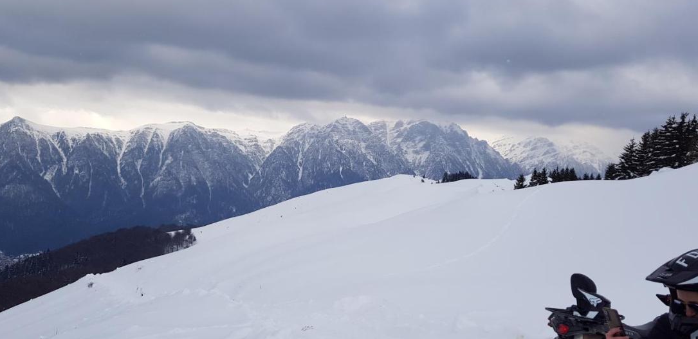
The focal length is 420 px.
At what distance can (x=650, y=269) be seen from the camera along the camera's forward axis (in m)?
13.2

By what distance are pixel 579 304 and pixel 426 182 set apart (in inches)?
2613

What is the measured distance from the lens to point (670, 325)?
449 centimetres

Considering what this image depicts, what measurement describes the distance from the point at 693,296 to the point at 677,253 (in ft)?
40.3

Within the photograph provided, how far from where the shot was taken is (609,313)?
4394 mm

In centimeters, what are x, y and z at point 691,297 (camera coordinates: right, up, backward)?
(329, -123, -413)

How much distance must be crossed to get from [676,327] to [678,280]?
1.72 feet

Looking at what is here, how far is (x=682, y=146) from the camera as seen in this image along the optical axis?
45.8 meters

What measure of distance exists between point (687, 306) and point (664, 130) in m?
53.7

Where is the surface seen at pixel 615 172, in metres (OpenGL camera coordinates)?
(34.68, -0.31, -55.49)

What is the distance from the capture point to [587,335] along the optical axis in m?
4.54

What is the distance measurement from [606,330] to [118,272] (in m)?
39.8

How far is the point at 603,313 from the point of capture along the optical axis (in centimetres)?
448

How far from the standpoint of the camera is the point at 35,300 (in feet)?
106

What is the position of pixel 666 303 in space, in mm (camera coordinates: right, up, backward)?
(3380, -1426, -4576)

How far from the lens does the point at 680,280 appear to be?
4.14 meters

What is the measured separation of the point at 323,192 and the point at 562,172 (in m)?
41.7

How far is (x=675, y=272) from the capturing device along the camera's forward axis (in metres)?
4.25
